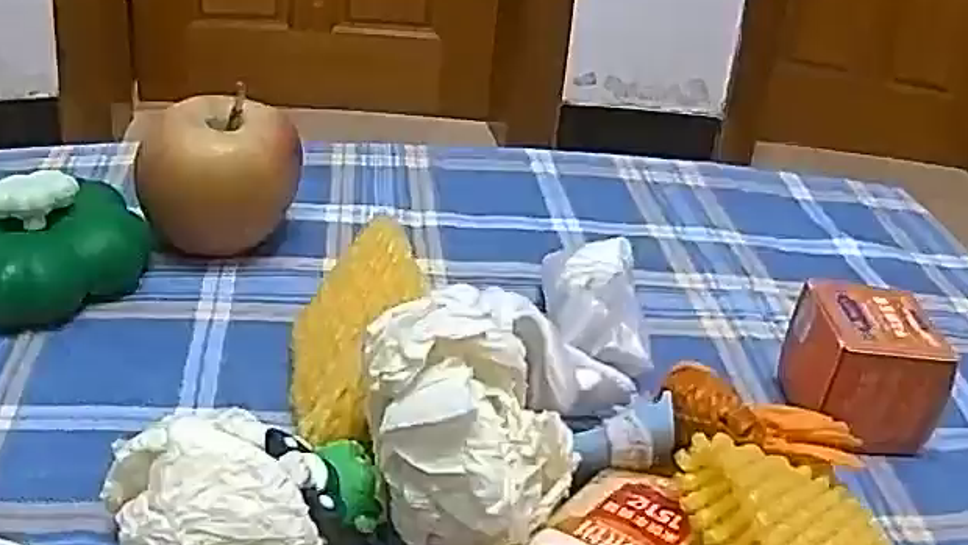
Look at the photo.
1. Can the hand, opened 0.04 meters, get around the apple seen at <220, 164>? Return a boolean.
false
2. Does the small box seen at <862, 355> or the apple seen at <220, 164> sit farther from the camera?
apple
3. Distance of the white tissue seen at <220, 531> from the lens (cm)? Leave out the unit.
22.5
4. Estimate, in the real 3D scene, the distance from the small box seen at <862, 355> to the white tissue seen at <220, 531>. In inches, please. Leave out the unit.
8.4
